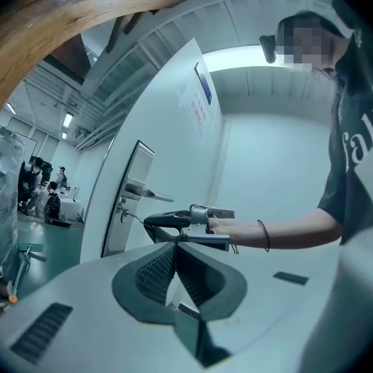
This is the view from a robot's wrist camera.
Operator: For the log: distance between the surface at [250, 188] and the key at [139, 219]? No need to be exact.
Robot: About 946 mm apart.
Operator: Taking depth into account, what's the distance between the surface at [231, 105] and the plate at [127, 201]? No need to be exact.
Robot: About 1602 mm apart.
Operator: If you measured straight from the surface at [109, 138] to the surface at [91, 138] with a ruler, what would you get? No need to be exact.
Robot: Best guess: 814 mm.
Operator: is the plate at [127, 201] nearer to camera compared to the surface at [250, 188]
(yes/no)
Robot: Yes
Operator: how far is the surface at [241, 112] from the surface at [151, 227] in real life
No need to be exact.
Robot: Roughly 1522 mm.
